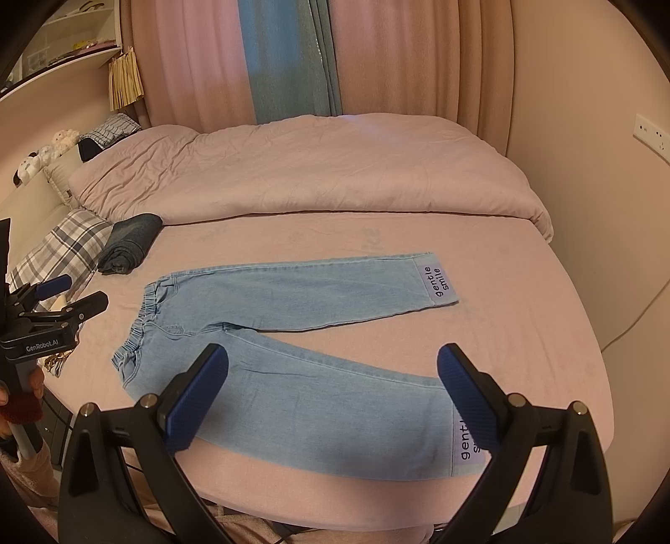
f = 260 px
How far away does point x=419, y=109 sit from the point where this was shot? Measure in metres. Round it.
0.91 metres

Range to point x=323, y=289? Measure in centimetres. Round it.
42 centimetres

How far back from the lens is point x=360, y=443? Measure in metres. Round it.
0.25 metres

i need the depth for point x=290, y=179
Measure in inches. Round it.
23 inches

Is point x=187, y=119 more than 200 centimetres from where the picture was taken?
No

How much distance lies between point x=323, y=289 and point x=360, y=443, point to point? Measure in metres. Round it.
0.24 metres

